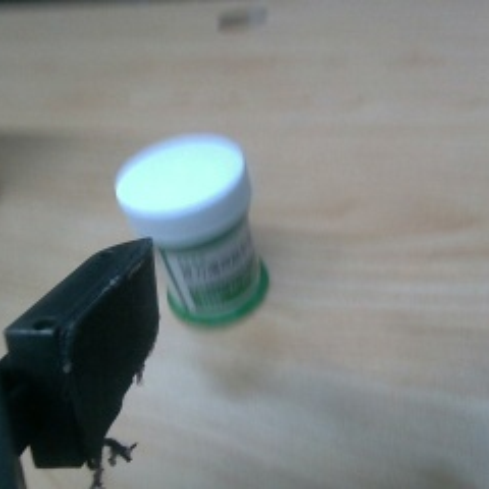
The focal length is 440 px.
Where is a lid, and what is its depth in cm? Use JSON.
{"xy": [184, 188], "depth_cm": 13.1}
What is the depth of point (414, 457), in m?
0.12
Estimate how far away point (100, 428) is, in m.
0.07
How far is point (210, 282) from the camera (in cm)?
14.7
